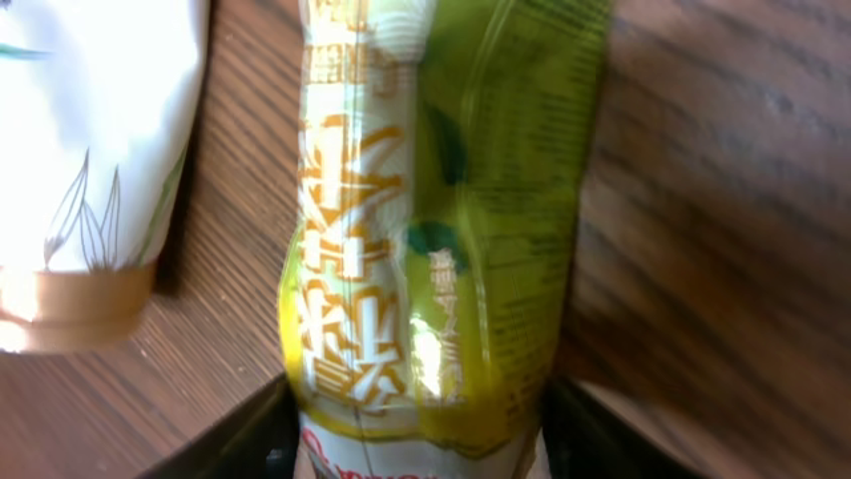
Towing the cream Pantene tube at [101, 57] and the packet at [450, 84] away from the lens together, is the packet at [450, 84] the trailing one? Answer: yes
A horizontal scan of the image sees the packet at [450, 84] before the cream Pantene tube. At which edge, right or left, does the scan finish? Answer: left
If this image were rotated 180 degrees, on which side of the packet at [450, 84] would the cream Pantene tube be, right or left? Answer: right
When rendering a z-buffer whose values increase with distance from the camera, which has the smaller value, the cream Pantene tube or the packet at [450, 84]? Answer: the packet
